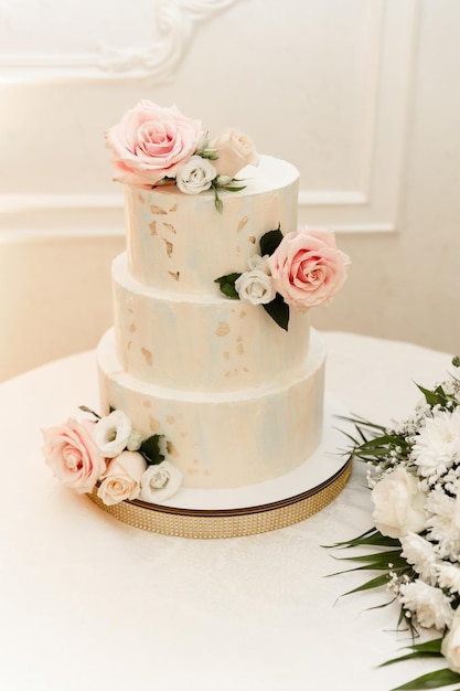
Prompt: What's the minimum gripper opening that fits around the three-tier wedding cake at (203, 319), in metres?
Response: 0.230 metres.

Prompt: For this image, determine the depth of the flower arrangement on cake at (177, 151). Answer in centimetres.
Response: 138.0 centimetres.

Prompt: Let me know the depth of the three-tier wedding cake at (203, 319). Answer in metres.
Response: 1.426 metres.

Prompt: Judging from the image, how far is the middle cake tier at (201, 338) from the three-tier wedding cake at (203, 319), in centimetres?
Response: 2.3 centimetres.

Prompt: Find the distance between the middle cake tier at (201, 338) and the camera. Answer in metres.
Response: 1.435 metres.

